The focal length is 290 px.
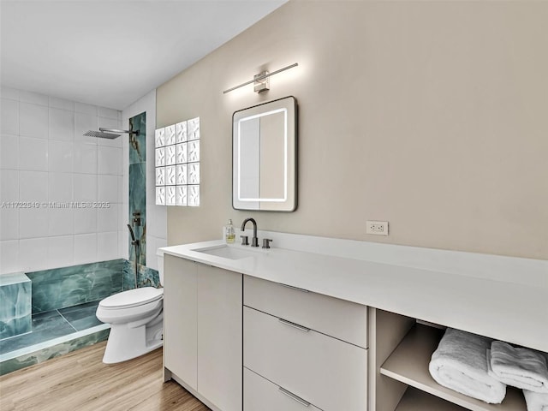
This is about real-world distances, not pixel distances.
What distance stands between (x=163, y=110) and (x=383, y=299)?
2.82 meters

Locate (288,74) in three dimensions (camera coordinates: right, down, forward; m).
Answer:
(0.10, -0.84, 1.86)

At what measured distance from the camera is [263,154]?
201 cm

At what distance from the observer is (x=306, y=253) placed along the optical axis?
172 cm

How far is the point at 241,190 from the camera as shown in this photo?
84.7 inches

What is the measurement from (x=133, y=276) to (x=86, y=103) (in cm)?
218

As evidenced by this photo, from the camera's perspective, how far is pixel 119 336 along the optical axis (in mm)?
2252

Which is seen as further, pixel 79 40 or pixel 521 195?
pixel 79 40

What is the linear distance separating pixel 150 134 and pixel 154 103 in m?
0.34

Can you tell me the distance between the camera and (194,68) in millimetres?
2588

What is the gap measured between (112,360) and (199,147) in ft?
5.97

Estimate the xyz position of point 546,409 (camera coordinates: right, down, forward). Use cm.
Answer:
(73, 55, 77)

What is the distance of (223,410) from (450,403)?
3.60ft

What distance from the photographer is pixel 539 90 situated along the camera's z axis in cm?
107

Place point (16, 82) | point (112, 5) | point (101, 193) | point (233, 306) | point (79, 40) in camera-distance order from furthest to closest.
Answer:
point (101, 193) → point (16, 82) → point (79, 40) → point (112, 5) → point (233, 306)

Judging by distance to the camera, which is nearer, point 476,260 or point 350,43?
point 476,260

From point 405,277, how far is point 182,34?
2.18m

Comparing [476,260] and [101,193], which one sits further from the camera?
[101,193]

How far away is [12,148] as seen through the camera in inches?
117

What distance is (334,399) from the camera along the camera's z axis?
1.07 meters

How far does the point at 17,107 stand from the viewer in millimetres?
3004

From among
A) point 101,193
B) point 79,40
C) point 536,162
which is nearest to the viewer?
point 536,162

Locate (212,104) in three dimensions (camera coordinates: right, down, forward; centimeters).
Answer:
(-52, -85, 242)
